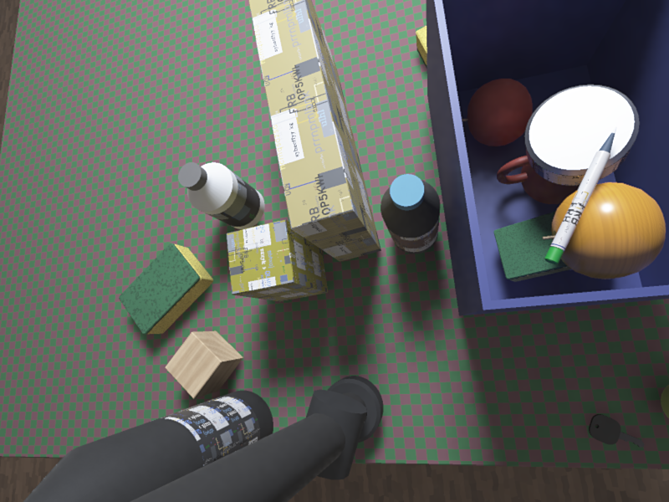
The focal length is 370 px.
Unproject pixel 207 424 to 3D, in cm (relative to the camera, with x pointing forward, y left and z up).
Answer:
(36.9, 12.6, -17.3)

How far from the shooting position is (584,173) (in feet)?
1.054

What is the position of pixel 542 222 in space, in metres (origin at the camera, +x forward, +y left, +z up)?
(0.391, -0.220, 0.030)

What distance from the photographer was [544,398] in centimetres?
41.2

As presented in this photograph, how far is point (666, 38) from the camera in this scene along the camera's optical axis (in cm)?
32.2

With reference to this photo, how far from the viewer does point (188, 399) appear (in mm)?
518

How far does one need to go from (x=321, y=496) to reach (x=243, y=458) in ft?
3.495

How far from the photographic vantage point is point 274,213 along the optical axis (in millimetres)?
538

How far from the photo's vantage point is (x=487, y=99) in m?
0.415

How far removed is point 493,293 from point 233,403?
1.099ft

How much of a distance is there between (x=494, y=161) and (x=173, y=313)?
0.480 meters

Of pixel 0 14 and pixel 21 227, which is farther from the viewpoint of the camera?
pixel 0 14

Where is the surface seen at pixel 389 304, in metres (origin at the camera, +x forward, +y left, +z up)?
(0.473, -0.070, -0.069)

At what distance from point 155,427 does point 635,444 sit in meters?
0.475

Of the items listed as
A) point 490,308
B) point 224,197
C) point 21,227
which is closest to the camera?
point 490,308

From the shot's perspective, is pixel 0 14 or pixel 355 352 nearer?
pixel 355 352

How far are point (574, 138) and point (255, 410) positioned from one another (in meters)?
0.447

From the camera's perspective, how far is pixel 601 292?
22.6 centimetres

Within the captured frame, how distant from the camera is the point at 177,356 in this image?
47.1 centimetres

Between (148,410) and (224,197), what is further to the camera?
(148,410)

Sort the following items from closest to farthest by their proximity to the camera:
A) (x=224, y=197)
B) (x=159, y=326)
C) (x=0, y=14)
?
(x=224, y=197), (x=159, y=326), (x=0, y=14)

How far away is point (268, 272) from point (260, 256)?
0.063 ft

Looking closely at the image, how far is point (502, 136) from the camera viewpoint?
0.425 m
